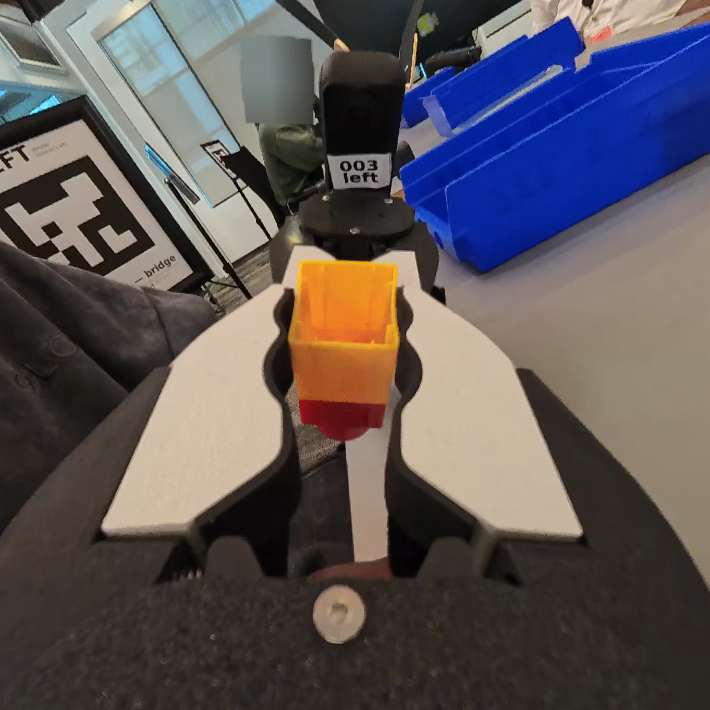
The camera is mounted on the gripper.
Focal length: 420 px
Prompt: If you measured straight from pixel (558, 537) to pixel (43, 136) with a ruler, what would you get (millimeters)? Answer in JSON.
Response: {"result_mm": 730}

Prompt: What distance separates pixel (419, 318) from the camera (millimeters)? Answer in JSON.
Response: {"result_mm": 110}

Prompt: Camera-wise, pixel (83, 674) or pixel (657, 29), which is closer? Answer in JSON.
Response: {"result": "pixel (83, 674)"}

